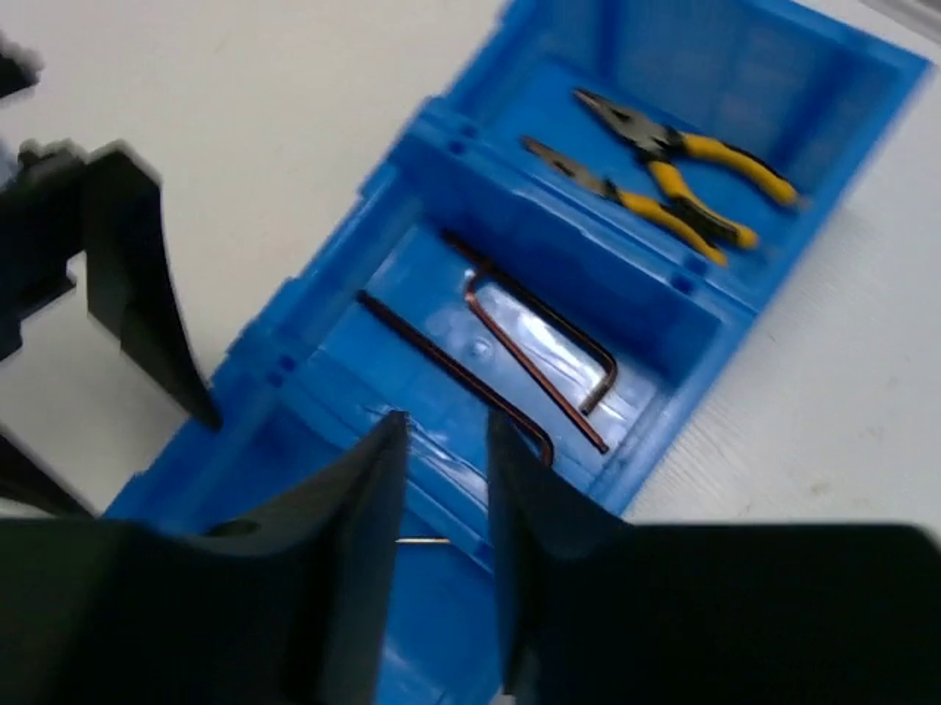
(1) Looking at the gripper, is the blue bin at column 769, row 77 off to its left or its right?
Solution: right
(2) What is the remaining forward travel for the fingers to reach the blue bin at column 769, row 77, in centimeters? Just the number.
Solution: 24.8
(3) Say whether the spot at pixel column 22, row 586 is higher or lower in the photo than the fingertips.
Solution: lower
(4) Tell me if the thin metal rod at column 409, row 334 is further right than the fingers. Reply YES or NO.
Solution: NO
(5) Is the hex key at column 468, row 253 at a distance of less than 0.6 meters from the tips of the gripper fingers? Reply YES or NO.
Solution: YES
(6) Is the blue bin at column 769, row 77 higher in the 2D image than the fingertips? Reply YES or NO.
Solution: YES
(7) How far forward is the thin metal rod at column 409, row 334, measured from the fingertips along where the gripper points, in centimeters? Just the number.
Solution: 18.0
